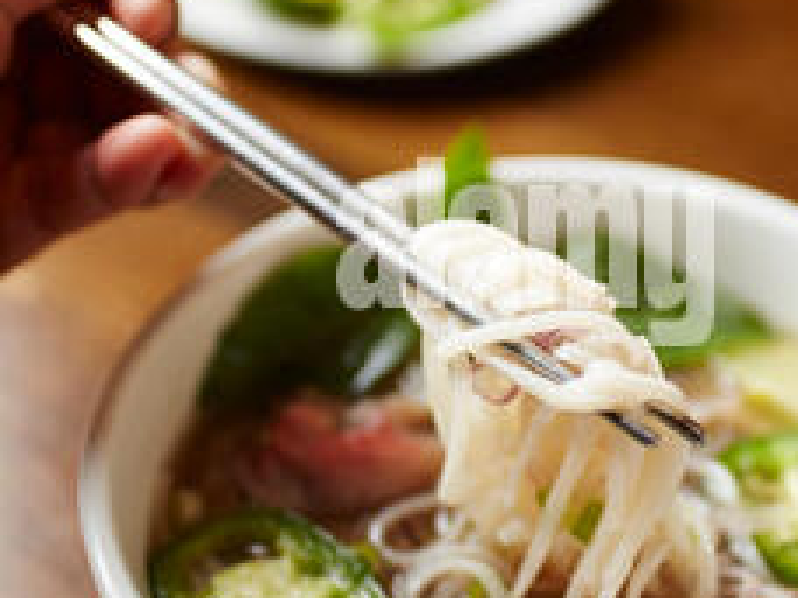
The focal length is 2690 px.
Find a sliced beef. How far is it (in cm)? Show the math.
Pixel: (341, 456)
Endpoints: (239, 466), (439, 445)
Size in pixels = sqrt((439 - 239)**2 + (466 - 445)**2) = 201 px
Physical size ~ 4.0 cm
Distance = focal length * physical size / size in pixels = 2690 * 4.0 / 201 = 53.5 cm
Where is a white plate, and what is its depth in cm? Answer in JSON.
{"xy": [495, 29], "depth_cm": 70.3}
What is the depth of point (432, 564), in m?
0.521
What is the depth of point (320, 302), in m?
0.547
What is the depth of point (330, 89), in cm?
69.3
